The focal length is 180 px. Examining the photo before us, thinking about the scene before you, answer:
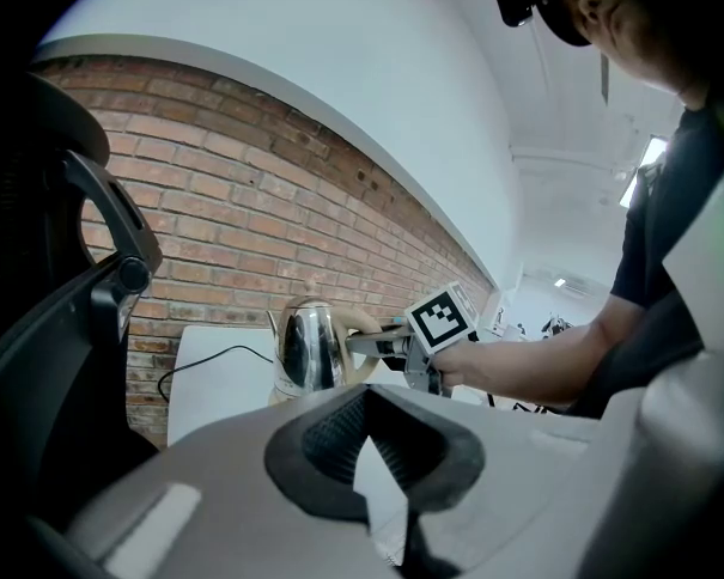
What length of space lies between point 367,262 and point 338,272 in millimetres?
156

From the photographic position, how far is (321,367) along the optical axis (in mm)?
260

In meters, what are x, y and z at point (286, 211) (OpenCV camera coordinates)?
(-0.234, -0.244, 0.515)

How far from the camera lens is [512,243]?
7.581 ft

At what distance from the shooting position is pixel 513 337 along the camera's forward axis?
116.8cm

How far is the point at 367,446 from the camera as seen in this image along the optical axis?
0.915ft

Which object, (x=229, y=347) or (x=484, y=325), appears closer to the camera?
(x=229, y=347)

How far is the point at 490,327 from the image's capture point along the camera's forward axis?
2.808 m

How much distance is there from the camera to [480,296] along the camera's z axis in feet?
7.676

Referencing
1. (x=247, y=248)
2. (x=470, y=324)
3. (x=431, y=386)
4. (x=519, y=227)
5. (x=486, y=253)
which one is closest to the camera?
(x=470, y=324)

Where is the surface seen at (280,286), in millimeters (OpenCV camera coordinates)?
(-272, -10, 576)

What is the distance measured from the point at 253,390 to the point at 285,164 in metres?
0.604

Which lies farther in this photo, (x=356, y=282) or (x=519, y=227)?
(x=519, y=227)

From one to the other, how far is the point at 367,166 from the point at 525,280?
6219 millimetres

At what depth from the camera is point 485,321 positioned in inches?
112.69

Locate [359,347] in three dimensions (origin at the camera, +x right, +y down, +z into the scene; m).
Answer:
(-0.004, 0.093, 0.280)

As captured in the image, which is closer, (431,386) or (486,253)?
(431,386)

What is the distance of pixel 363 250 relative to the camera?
752mm

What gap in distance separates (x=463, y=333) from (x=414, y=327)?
0.060 m

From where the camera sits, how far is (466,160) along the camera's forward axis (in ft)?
2.716

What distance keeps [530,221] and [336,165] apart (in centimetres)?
364.0

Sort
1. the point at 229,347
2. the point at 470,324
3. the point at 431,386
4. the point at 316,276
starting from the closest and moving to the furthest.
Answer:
1. the point at 470,324
2. the point at 431,386
3. the point at 229,347
4. the point at 316,276

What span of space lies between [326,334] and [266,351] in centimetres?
29.5
